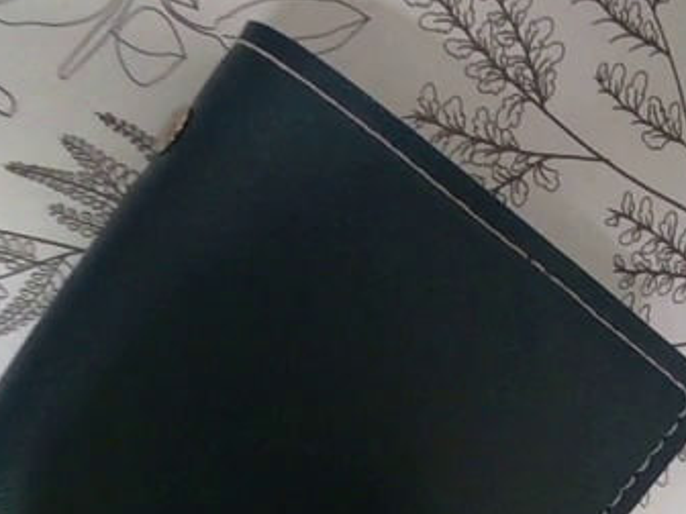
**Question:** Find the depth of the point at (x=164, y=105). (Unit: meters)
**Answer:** Maybe 0.106 meters.

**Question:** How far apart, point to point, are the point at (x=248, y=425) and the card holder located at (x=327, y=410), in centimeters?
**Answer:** Best guess: 1.0 centimeters.

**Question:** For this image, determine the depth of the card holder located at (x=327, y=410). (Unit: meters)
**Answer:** The camera is 0.100 meters from the card holder located at (x=327, y=410).

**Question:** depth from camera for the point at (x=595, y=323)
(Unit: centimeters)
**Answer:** The point at (x=595, y=323) sits about 10.6 centimeters away.

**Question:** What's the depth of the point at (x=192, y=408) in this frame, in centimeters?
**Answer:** That's 9.6 centimeters.

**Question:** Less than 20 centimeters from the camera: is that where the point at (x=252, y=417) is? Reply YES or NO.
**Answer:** YES

